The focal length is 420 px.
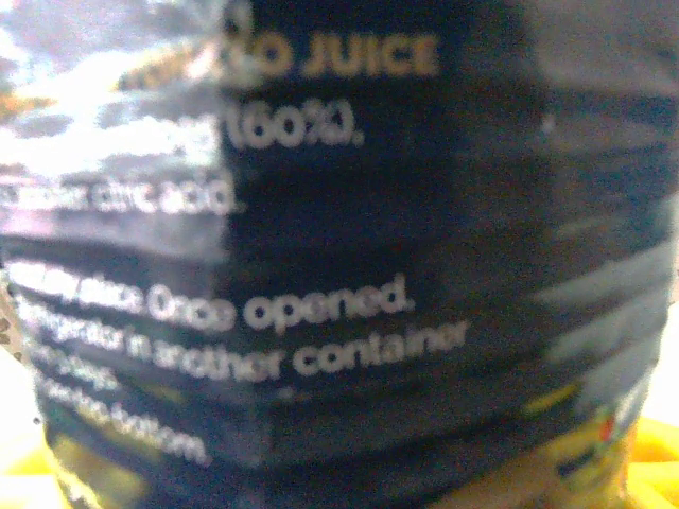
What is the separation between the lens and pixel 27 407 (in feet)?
1.23
